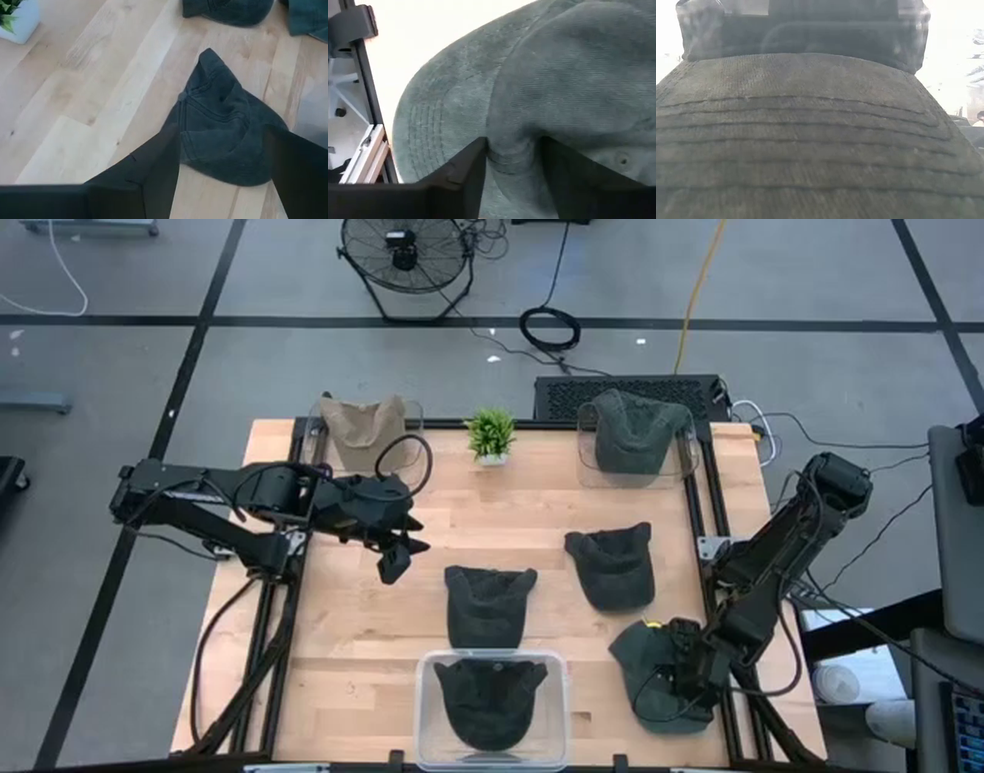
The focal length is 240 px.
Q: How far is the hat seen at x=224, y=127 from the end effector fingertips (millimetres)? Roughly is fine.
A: 221
